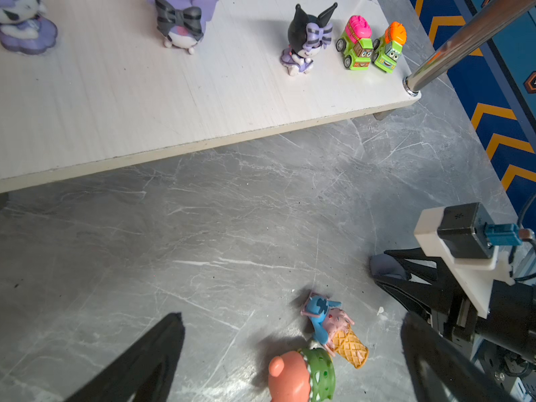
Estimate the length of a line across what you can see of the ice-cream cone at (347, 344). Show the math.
Actual span ~ 4.0 cm
Opposite edges: (337, 331), (363, 365)
Apparent span = sqrt((363 - 337)**2 + (365 - 331)**2) = 43 px
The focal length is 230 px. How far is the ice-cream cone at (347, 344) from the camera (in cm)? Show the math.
Depth = focal length * actual span / apparent span = 230 * 4.0 / 43 = 21.4 cm
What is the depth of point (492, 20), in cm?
23.8
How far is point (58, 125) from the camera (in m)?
0.145
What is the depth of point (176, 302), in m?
0.202
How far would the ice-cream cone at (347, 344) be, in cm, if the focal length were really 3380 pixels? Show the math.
Depth = focal length * actual span / apparent span = 3380 * 4.0 / 43 = 314.4 cm
